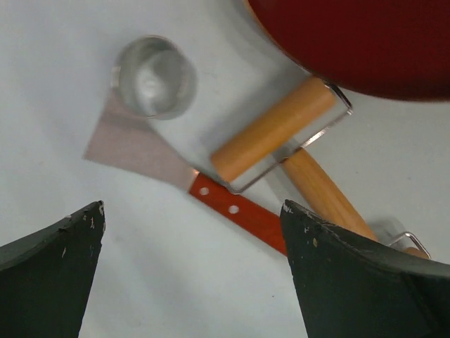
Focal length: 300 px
Query: To crop the red handle out of the photo while keeping the wooden roller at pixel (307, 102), which edge should you trim from: top or bottom?
Result: Bottom.
Query: Is the wooden roller closer to the image's right edge than to its left edge?
Result: Yes.
Query: In an upside-down mirrored copy of this picture, flipped only top to bottom, which half holds the wooden roller: left or right?
Result: Right.
